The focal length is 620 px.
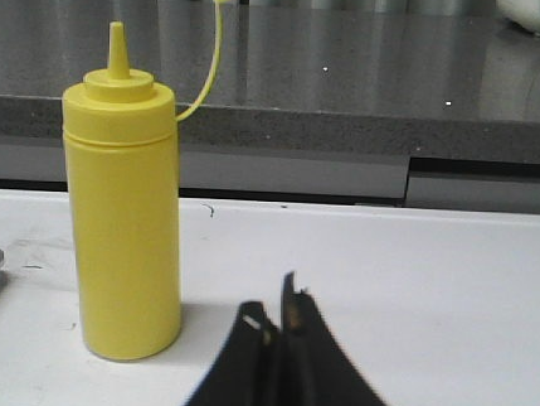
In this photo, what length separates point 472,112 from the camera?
1.925ft

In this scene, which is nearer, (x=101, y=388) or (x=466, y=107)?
(x=101, y=388)

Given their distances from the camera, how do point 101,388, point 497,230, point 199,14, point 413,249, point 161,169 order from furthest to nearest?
1. point 199,14
2. point 497,230
3. point 413,249
4. point 101,388
5. point 161,169

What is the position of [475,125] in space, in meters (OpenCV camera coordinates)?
(0.187, -0.071, 0.565)

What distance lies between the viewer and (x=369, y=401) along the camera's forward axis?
0.260 feet

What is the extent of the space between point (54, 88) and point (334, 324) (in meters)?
0.352

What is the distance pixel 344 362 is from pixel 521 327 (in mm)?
404

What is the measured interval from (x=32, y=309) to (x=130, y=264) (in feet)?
0.388

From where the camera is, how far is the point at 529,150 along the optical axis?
1.882 ft

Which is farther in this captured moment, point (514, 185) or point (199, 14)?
point (199, 14)

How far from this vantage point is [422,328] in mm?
444

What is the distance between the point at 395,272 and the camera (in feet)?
1.666

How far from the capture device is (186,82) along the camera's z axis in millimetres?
635

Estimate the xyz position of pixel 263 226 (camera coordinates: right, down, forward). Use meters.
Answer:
(-0.006, 0.021, 0.567)

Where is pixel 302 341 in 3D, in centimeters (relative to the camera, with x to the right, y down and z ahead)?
(0.5, 2.1, 9.5)

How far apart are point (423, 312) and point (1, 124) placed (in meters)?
0.406

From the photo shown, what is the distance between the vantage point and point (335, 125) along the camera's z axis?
22.40 inches

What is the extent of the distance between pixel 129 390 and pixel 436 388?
186 millimetres

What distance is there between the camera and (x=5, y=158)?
1.961ft

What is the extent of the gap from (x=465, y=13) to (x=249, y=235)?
84.7cm

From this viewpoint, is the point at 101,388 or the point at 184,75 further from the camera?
the point at 184,75

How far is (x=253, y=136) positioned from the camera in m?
0.575

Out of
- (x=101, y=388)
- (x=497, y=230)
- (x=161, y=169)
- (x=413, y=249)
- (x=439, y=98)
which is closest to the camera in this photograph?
(x=161, y=169)
